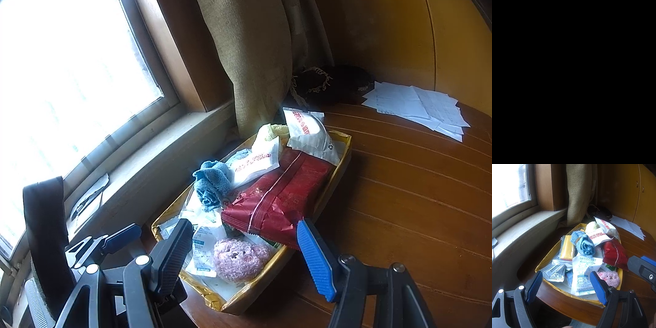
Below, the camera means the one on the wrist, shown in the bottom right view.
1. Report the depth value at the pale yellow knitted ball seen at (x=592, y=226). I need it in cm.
25.8 cm.
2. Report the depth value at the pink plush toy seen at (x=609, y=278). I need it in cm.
13.2 cm.
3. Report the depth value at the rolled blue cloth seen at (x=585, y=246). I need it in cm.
15.6 cm.
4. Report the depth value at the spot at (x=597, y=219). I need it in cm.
29.7 cm.
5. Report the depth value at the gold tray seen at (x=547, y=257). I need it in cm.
19.5 cm.
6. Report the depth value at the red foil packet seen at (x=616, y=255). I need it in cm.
14.8 cm.
